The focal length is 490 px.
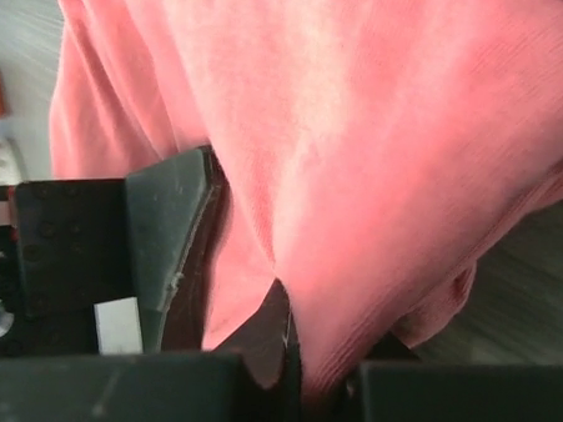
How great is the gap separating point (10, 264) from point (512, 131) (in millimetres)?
190

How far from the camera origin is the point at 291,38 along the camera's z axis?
127mm

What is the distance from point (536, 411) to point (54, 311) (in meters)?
0.20

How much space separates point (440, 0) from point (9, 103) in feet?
2.06

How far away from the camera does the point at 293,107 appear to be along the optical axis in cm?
12.9

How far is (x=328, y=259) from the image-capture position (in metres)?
0.10

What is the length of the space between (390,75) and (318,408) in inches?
2.72

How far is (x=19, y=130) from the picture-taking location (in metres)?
0.59

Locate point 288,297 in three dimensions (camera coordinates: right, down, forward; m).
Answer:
(0.002, 0.020, 0.113)

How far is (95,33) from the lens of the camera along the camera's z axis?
219mm

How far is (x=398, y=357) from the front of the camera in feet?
0.27

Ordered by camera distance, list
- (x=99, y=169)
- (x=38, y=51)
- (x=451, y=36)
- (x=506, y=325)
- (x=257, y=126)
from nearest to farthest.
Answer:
(x=451, y=36)
(x=506, y=325)
(x=257, y=126)
(x=99, y=169)
(x=38, y=51)

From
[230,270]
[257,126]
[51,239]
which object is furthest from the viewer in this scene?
[51,239]

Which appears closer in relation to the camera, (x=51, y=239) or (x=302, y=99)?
(x=302, y=99)

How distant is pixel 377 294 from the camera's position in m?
0.09

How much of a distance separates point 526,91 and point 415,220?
0.03 meters

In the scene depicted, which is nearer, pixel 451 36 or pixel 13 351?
pixel 451 36

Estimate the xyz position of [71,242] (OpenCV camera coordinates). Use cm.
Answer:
(-8.2, 1.3, 19.9)

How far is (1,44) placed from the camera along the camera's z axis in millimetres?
547

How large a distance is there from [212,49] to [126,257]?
0.337 ft

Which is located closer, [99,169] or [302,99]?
[302,99]

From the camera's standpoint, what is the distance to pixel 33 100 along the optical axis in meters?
0.49

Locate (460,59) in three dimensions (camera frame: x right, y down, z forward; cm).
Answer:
(3.4, -2.9, 9.0)
